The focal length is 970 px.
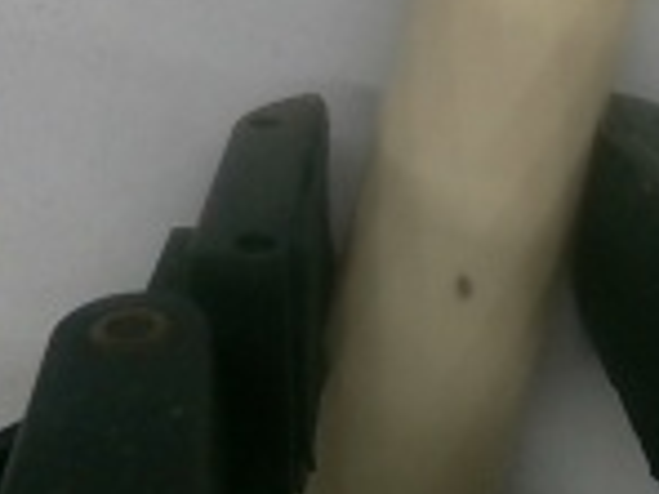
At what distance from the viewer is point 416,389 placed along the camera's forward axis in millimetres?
83

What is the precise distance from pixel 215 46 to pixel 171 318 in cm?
4.9

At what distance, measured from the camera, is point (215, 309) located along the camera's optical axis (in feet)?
0.24

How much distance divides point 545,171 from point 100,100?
0.179 ft

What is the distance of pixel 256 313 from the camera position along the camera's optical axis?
0.239 feet

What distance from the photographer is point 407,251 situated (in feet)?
0.28

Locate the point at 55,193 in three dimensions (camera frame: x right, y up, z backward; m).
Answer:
(-0.031, 0.006, -0.113)

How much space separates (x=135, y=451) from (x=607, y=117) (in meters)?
0.05

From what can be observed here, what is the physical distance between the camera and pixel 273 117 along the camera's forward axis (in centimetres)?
9.4

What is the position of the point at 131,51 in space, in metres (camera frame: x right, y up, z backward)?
(-0.023, 0.023, -0.112)

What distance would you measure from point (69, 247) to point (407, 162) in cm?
4.7

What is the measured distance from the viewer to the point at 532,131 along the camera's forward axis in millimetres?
82

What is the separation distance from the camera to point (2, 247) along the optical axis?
0.371ft

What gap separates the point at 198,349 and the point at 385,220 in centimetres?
2.4

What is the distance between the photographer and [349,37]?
0.363ft

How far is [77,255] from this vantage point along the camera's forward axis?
0.11 metres

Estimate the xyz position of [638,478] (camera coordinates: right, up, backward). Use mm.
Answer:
(35, -26, -111)
